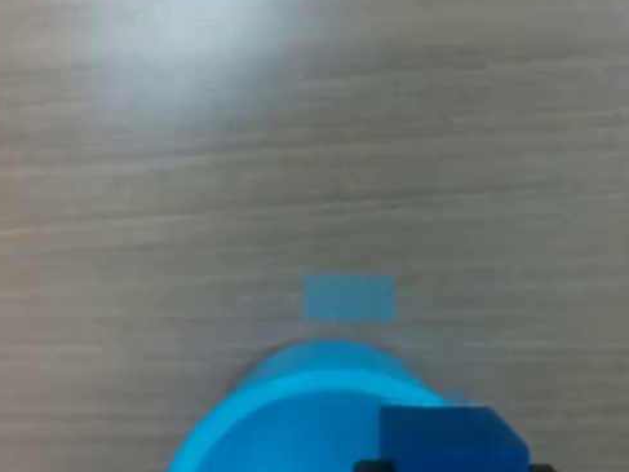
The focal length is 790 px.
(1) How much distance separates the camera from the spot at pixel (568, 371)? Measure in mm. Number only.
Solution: 288
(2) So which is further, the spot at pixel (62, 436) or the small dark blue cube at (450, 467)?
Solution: spot at pixel (62, 436)
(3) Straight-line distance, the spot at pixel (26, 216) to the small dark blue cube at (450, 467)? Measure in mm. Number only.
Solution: 194
